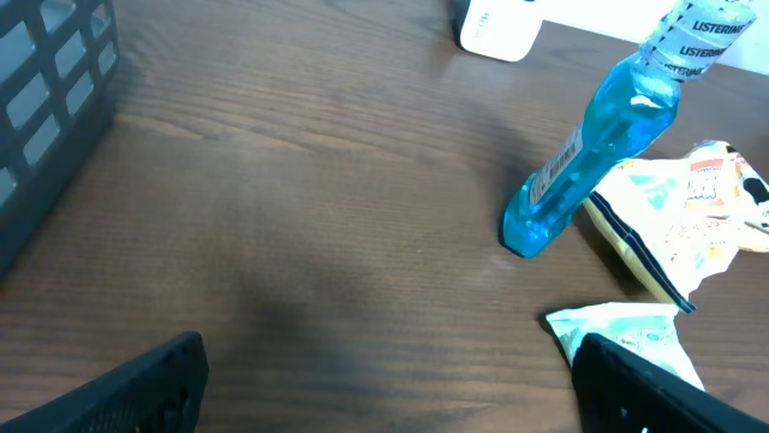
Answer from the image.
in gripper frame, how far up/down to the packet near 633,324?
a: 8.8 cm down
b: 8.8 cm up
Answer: a: 8.8 cm down
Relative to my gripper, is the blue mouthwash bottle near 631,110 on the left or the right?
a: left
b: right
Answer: b: right
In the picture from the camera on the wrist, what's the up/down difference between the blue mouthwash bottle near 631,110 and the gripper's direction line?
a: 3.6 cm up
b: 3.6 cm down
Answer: a: 3.6 cm up
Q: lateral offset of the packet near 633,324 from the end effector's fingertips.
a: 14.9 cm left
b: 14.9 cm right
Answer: b: 14.9 cm right
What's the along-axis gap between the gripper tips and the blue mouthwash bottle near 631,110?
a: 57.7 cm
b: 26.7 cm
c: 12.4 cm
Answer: c: 12.4 cm
